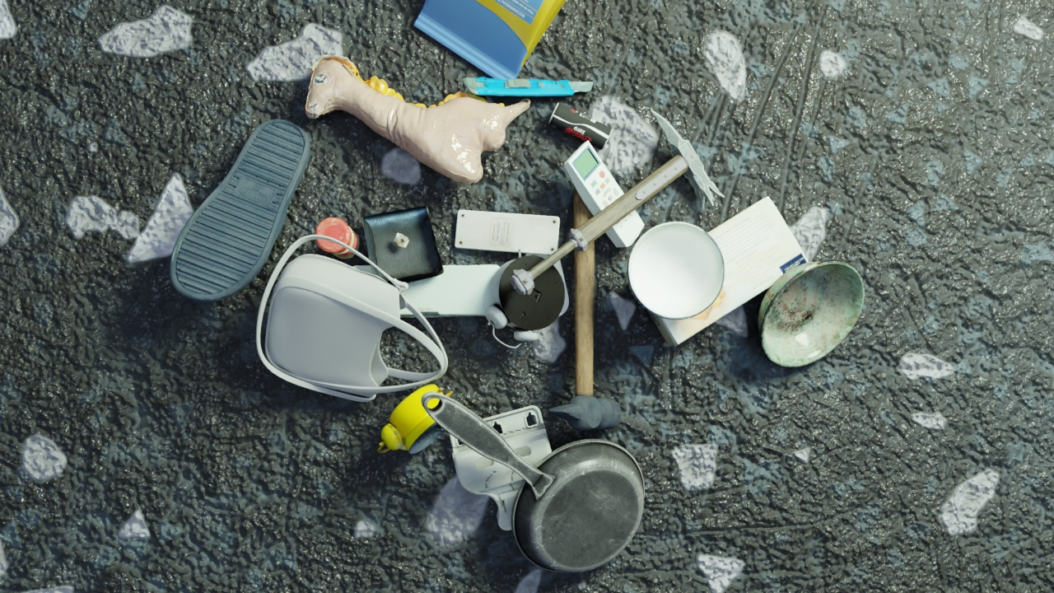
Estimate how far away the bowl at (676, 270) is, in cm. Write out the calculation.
Opposite edges: (676, 221), (676, 319)
Physical size across the line of sight: about 12.0 cm
Size in the image = 319 - 221 = 98 px
Focal length: about 760 px
Depth = focal length * physical size / size in the image = 760 * 12.0 / 98 = 93.1 cm
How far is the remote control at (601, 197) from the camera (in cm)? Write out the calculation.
Opposite edges: (573, 152), (634, 242)
Physical size across the line of sight: about 14.0 cm
Size in the image = sqrt((634 - 573)^2 + (242 - 152)^2) = 109 px
Depth = focal length * physical size / size in the image = 760 * 14.0 / 109 = 97.6 cm
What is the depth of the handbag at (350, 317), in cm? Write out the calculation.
Opposite edges: (256, 351), (446, 352)
Physical size across the line of sight: about 23.1 cm
Size in the image = sqrt((446 - 256)^2 + (352 - 351)^2) = 190 px
Depth = focal length * physical size / size in the image = 760 * 23.1 / 190 = 92.4 cm
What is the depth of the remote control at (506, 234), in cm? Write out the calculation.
Opposite edges: (455, 228), (558, 236)
Physical size across the line of sight: about 13.6 cm
Size in the image = sqrt((558 - 455)^2 + (236 - 228)^2) = 103 px
Depth = focal length * physical size / size in the image = 760 * 13.6 / 103 = 100.3 cm
